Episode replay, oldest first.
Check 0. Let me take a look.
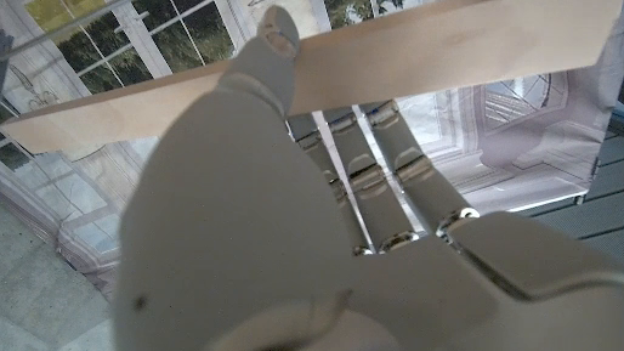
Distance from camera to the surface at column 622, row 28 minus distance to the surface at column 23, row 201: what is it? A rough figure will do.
-20 cm
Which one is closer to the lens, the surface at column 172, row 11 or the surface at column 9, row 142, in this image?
the surface at column 172, row 11
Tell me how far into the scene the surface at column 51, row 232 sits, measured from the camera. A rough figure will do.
80 cm
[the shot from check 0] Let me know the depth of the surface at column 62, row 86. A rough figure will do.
59 cm
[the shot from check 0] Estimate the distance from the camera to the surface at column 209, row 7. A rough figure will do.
53 cm
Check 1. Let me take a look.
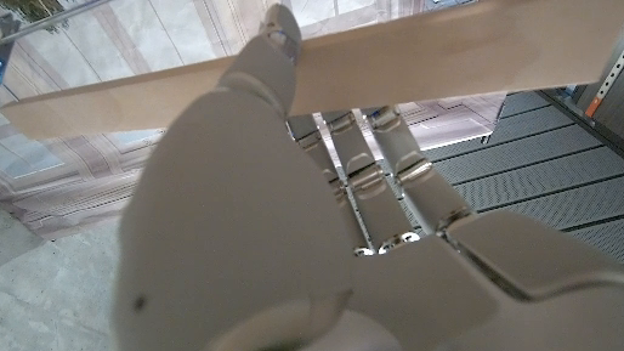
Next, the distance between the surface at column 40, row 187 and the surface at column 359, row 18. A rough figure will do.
100 cm
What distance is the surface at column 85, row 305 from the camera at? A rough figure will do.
103 cm
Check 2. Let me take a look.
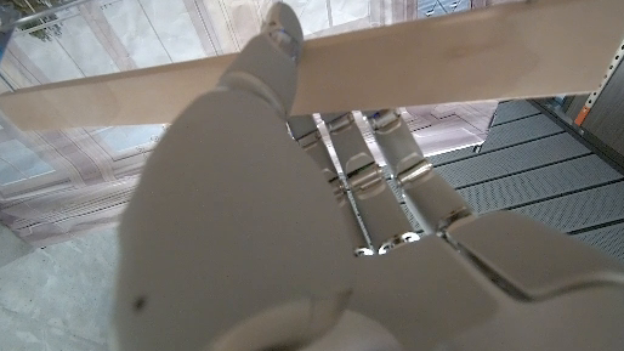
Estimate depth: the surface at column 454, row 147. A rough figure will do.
85 cm
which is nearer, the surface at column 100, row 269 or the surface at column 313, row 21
the surface at column 313, row 21
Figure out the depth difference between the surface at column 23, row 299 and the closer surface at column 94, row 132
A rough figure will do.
17 cm
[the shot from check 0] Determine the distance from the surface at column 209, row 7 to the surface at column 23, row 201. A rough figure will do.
76 cm
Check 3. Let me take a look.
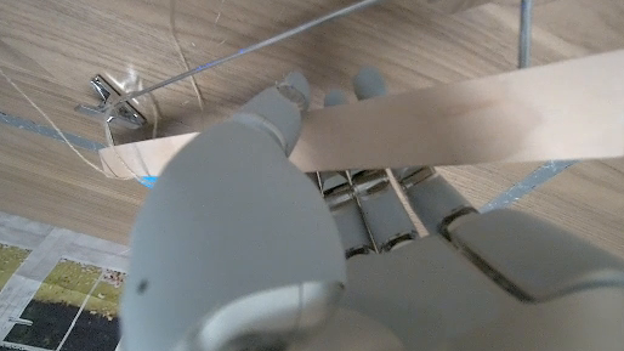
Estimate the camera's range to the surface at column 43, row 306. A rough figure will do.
40 cm
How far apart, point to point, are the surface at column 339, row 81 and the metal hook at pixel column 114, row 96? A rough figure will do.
21 cm
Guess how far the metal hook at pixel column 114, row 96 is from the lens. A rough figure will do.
25 cm
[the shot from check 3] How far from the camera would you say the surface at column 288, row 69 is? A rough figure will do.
21 cm
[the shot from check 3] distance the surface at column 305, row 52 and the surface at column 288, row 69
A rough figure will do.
2 cm
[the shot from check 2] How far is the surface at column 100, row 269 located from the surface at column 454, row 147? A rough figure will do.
151 cm
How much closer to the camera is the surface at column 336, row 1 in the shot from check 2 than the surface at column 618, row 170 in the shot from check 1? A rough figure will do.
90 cm
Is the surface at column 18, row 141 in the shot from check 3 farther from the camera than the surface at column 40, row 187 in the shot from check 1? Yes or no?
no
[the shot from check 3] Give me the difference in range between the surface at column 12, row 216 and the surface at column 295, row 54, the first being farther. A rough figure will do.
26 cm
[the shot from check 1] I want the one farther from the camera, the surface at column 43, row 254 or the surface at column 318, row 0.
the surface at column 43, row 254
